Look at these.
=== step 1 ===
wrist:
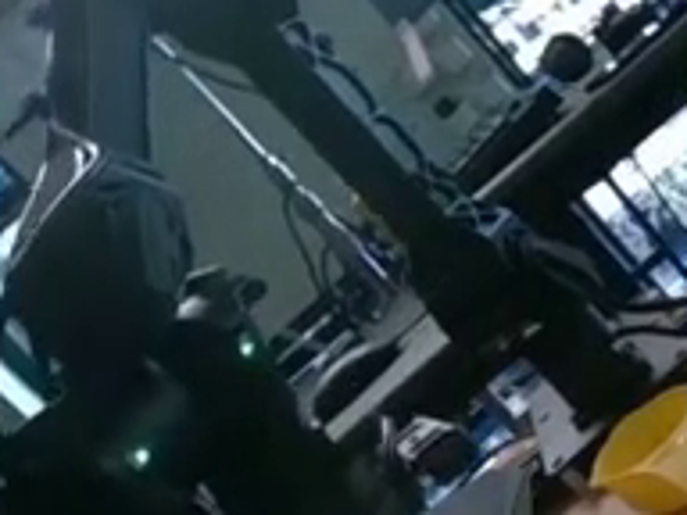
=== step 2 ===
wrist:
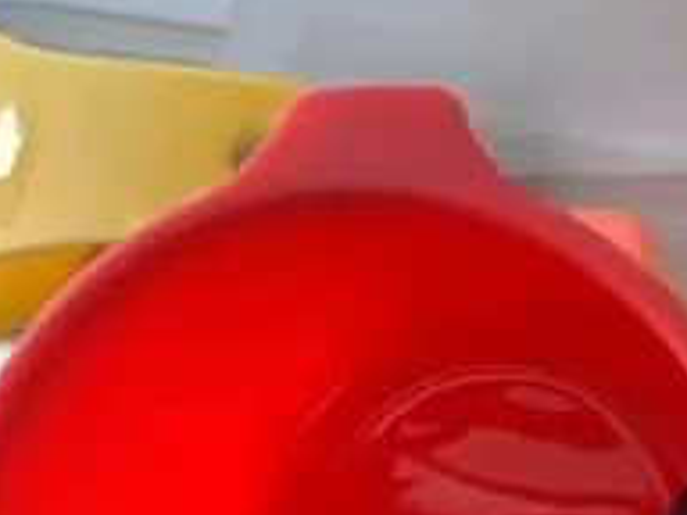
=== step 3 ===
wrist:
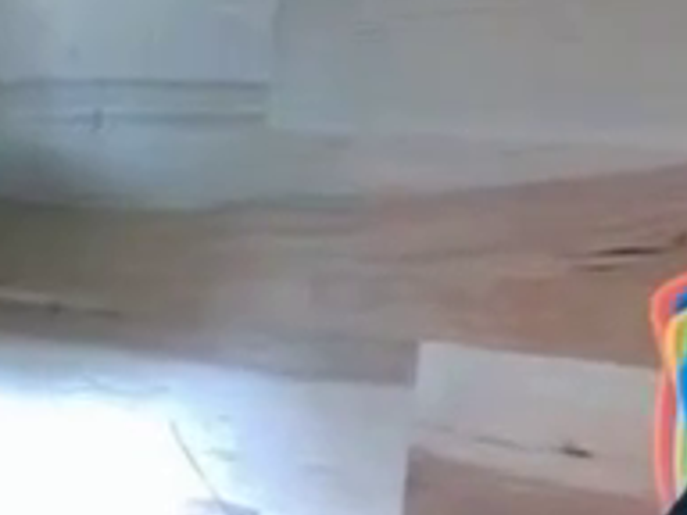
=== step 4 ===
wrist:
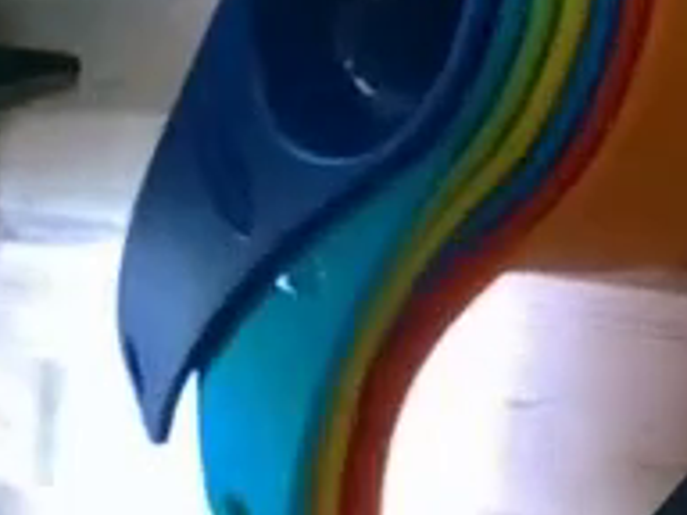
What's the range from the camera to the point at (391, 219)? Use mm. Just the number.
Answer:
162
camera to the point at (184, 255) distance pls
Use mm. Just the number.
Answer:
199
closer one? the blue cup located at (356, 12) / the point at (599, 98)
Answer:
point at (599, 98)
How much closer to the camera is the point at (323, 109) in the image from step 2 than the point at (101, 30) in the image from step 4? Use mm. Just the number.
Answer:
267
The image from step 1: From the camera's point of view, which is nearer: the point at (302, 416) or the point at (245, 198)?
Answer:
point at (302, 416)
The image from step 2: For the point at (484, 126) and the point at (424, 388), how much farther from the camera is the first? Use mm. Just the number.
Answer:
73
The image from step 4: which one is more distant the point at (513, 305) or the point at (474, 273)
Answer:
point at (513, 305)
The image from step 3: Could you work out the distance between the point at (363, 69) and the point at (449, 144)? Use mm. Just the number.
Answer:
30
